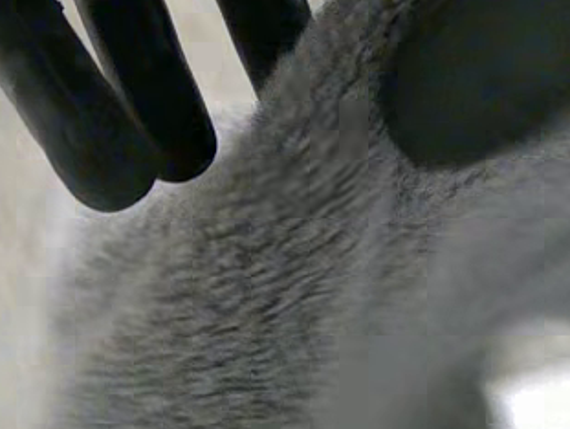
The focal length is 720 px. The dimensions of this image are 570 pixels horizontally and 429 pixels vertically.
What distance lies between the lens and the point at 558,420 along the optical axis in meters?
0.591

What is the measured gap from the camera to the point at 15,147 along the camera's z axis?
65.7 centimetres

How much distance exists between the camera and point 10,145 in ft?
2.155

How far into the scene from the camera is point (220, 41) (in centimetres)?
67.1

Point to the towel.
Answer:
[275,356]
